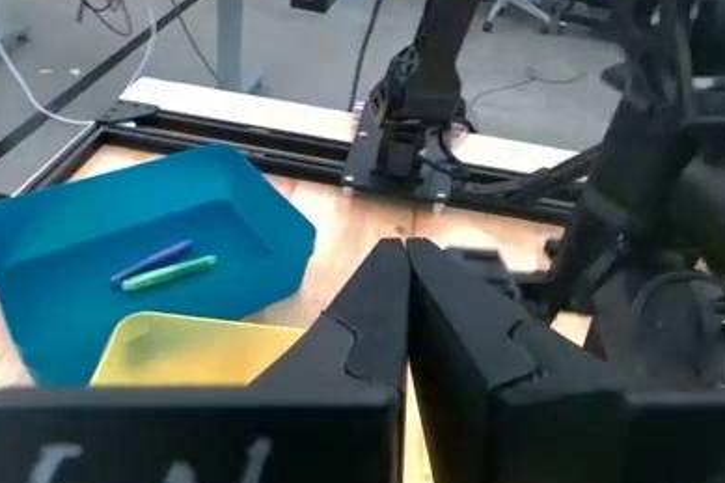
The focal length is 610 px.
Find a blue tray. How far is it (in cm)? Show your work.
Location: (69, 234)
Opposite edges: (2, 307), (289, 203)
Apparent span = √((289 - 2)² + (307 - 203)²) = 305 px
Real span ≈ 26.9 cm
Depth = focal length × real span / apparent span = 610 × 26.9 / 305 = 53.8 cm
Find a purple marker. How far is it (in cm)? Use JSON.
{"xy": [159, 260], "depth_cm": 57.8}
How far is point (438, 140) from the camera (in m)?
0.733
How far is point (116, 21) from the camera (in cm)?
333.0
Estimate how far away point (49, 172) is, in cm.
67.2
